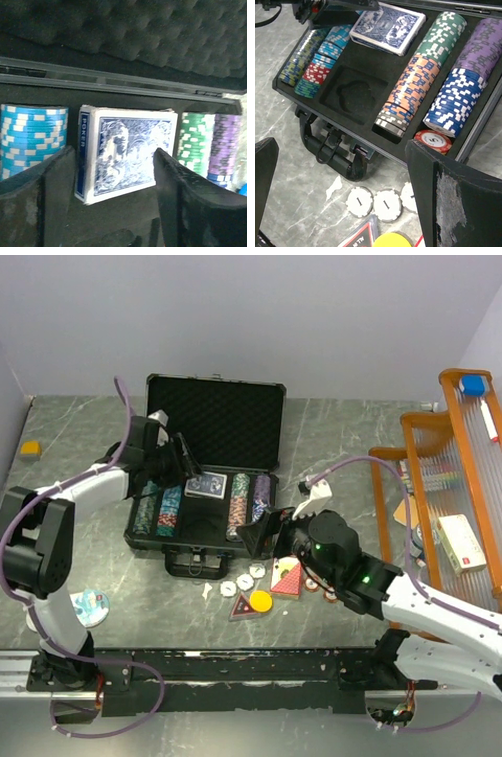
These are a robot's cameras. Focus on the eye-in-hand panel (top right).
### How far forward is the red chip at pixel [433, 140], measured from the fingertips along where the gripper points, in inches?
2.6 in or so.

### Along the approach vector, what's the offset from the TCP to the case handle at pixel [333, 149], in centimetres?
10.5 cm along the approach axis.

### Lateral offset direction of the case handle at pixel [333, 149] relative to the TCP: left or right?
Going by the photo, left.

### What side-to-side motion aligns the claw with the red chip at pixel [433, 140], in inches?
It comes to 3.8 in right.

